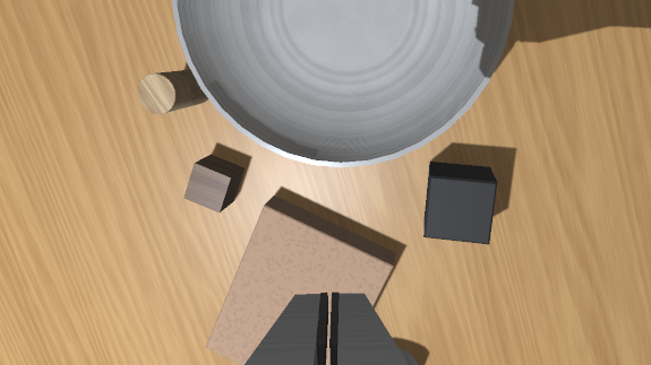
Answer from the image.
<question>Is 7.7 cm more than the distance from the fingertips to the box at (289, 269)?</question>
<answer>no</answer>
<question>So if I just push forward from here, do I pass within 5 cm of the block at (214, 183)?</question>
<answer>no</answer>
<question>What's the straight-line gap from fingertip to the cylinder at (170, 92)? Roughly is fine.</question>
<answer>~19 cm</answer>
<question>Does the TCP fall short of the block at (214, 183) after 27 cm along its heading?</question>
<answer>no</answer>
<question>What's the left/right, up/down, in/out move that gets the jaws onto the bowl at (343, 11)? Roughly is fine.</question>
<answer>0 cm right; 7 cm up; 20 cm forward</answer>
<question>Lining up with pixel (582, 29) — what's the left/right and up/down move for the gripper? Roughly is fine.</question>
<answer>14 cm right; 6 cm up</answer>
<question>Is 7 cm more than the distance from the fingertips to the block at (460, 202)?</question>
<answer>no</answer>
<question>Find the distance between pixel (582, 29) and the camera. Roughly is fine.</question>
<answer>~30 cm</answer>
